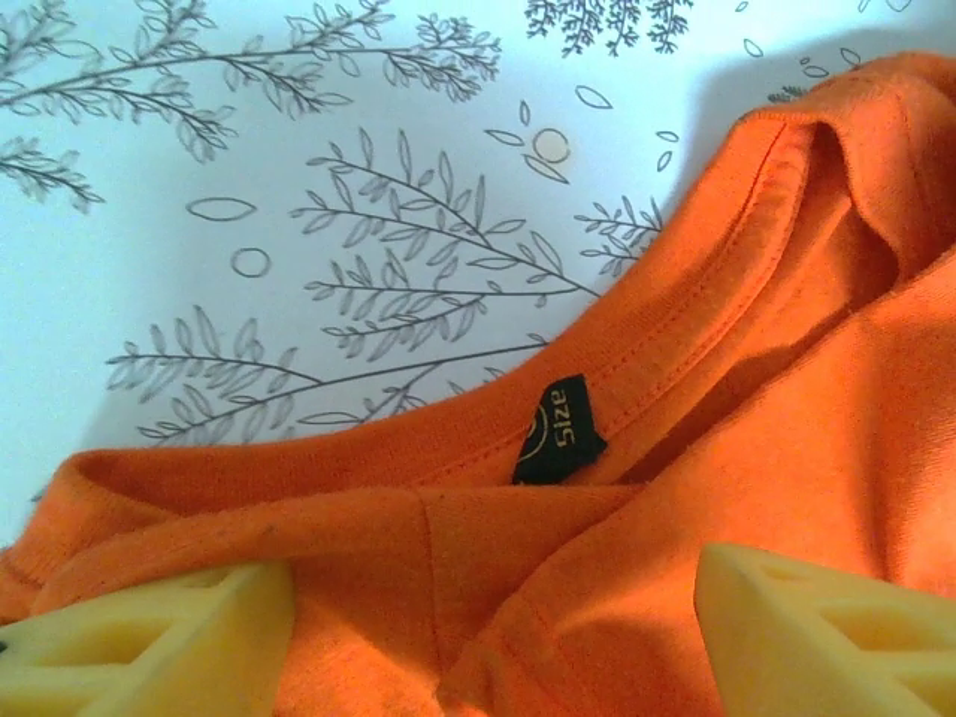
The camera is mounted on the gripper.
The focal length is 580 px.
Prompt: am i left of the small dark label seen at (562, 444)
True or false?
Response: true

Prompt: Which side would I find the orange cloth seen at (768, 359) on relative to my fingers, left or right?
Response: right

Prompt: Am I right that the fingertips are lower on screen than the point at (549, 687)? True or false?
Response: false

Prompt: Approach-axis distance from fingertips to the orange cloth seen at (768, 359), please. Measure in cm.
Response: about 3.5 cm

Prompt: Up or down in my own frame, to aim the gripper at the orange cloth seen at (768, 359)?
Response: up

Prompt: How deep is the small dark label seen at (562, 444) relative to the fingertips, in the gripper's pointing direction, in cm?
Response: about 1.9 cm

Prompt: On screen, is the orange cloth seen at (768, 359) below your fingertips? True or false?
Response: false

